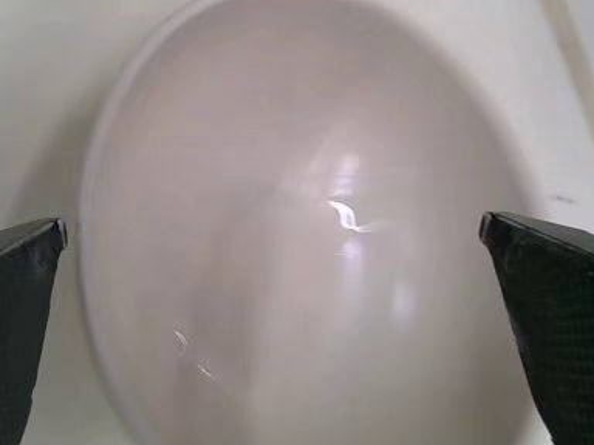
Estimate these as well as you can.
camera to the bowl at pixel x=307, y=280 distance pls
Answer:
17.1 cm.
What's the length of the vector from the point at x=260, y=366 to the bowl at pixel x=307, y=280?
Answer:
2.6 cm.
whats closer to the camera the point at x=545, y=363 or the point at x=268, y=238
Answer:
The point at x=545, y=363.
Estimate how far from the lens the point at x=28, y=300 is.
Answer:
8.4 cm.
Depth to the point at x=260, y=366, please.
Answer:
16.4 cm.
Does the point at x=8, y=419 fall at a range of less than 20 cm from the camera?
Answer:
Yes.
Is the point at x=268, y=283 further away from the camera than the point at x=17, y=95?
Answer:
Yes.
Please estimate how far the point at x=8, y=419 lies from the point at x=268, y=283.
Answer:
9.8 cm.
